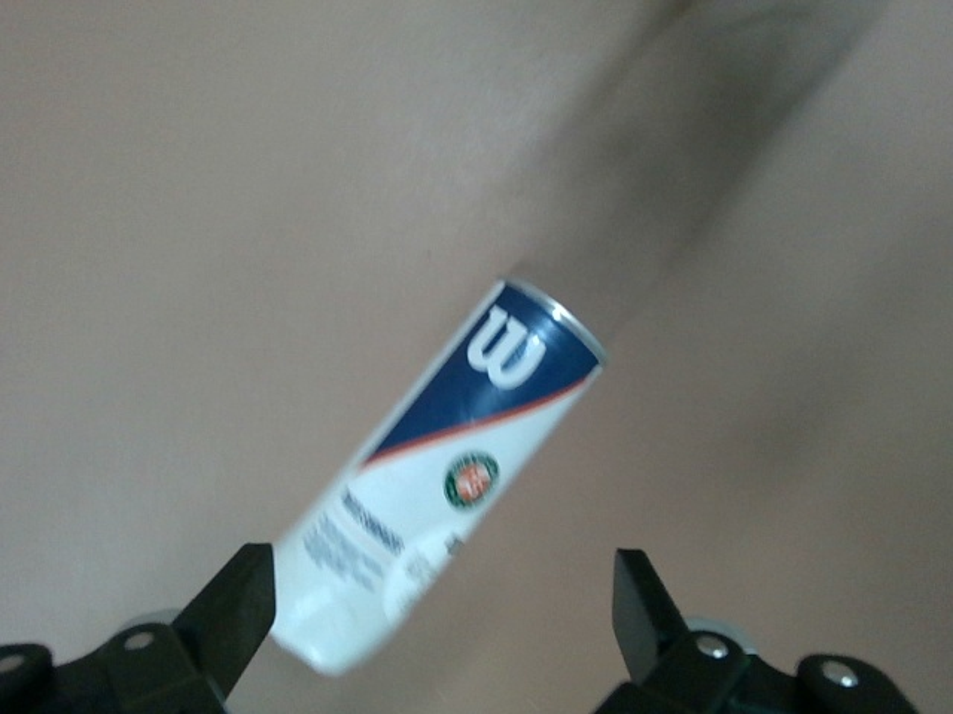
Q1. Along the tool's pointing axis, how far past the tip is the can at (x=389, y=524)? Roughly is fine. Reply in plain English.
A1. To be level with the can at (x=389, y=524), the gripper must still advance 11 centimetres.

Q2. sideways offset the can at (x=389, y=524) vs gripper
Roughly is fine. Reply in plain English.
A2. Relative to the jaws, the side-to-side position of the can at (x=389, y=524) is 3 centimetres left.

